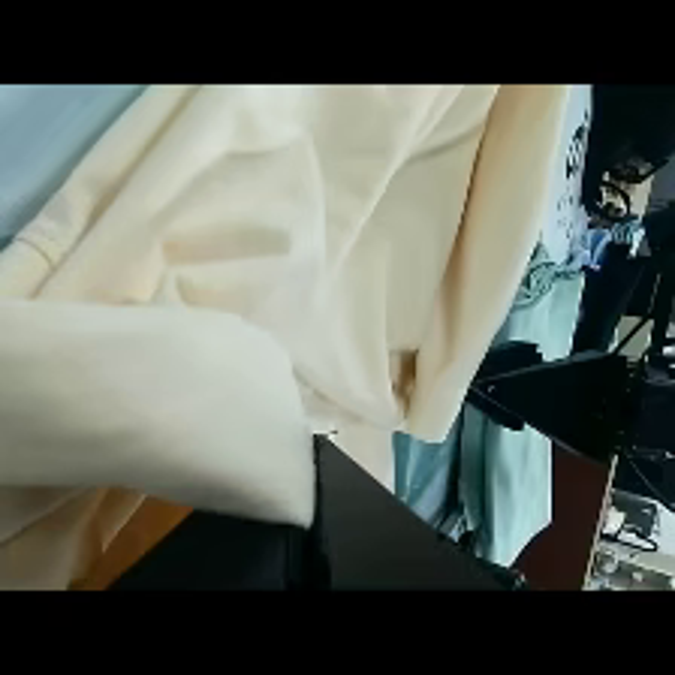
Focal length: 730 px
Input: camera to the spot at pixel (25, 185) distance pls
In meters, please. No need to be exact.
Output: 0.18 m
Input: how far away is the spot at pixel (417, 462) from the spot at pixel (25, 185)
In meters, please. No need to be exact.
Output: 0.41 m
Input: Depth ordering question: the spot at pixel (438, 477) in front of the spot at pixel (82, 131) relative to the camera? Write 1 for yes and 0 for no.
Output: 0
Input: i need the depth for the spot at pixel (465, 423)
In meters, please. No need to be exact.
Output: 0.63 m
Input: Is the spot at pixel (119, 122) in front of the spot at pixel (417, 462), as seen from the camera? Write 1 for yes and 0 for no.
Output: 1
